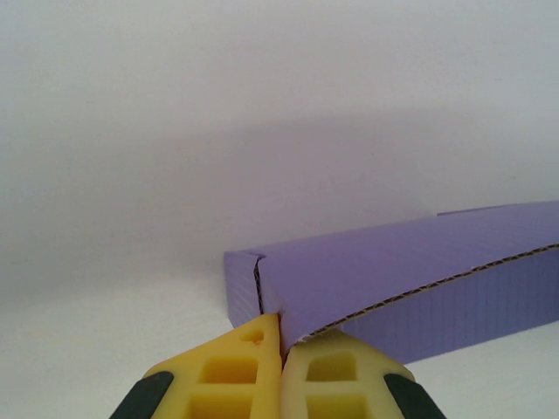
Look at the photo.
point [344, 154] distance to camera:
0.21 m.
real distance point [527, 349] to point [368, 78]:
0.21 m.
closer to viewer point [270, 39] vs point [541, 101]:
Point [270, 39].
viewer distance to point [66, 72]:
0.19 m.
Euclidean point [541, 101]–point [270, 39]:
0.20 m.
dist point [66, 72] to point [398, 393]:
0.22 m.
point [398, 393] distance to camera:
0.06 m.
